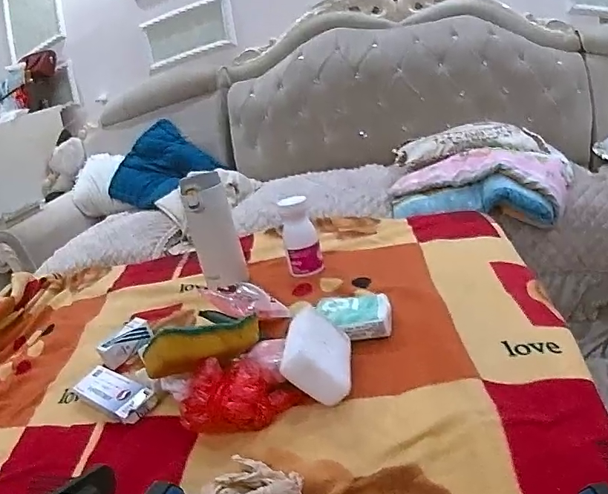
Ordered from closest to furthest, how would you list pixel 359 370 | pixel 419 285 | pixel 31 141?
pixel 359 370 < pixel 419 285 < pixel 31 141

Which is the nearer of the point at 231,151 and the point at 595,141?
the point at 595,141

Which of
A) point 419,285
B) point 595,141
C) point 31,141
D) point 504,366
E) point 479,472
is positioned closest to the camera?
point 479,472

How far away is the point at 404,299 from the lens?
1.681 feet

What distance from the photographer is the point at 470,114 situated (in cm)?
162.9

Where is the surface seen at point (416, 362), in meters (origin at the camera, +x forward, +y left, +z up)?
(0.399, -0.102, -0.105)

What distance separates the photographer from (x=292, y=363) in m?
0.36

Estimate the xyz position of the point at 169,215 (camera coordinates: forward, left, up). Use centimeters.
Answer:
(169.3, 50.7, 13.7)

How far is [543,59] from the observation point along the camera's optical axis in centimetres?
154.0

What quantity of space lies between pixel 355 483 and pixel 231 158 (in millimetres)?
1889

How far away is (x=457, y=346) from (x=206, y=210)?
1.237ft

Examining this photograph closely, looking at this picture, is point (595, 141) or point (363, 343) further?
point (595, 141)

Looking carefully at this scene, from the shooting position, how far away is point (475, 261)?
1.905ft

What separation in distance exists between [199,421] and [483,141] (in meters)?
1.19

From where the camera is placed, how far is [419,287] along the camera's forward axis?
0.54m

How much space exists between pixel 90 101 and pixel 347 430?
2.52 metres

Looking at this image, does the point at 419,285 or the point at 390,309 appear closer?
the point at 390,309

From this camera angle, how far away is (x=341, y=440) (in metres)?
0.33

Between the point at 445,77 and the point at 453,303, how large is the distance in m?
1.38

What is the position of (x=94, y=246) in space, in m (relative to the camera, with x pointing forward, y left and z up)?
(1.595, 0.780, 0.040)

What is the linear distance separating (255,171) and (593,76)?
1.48 meters

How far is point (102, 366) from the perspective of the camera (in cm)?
54.5

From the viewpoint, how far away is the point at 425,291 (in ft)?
1.70
